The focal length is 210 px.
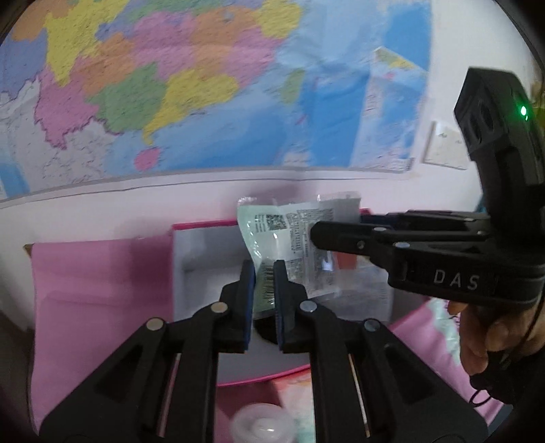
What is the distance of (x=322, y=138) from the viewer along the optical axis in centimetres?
24.8

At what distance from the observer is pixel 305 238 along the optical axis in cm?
13.4

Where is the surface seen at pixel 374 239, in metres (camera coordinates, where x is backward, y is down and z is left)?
(-0.097, 0.013, -0.057)

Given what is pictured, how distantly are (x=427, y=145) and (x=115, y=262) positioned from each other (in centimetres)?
56.8

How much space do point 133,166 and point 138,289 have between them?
183 mm

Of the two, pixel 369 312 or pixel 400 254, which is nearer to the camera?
pixel 400 254

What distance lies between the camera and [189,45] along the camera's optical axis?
14.9 centimetres

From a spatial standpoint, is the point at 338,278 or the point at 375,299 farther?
the point at 375,299

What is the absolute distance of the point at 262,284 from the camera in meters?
0.121

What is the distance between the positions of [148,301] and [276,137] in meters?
0.284

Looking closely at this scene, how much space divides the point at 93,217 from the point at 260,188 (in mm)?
259

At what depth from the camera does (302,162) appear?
0.871 ft

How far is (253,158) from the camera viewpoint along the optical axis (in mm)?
248

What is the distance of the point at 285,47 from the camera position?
0.170 metres

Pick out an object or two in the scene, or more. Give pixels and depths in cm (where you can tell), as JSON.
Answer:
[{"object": "wall map", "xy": [204, 85], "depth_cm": 18.1}, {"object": "flat clear-and-mint packet", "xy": [290, 232]}, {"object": "open pink box", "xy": [201, 225], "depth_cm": 23.5}]

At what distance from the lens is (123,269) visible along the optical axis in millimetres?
259

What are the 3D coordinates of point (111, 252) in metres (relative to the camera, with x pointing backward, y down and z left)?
(-0.253, 0.058, 0.232)

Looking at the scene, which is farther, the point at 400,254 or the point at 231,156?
the point at 231,156
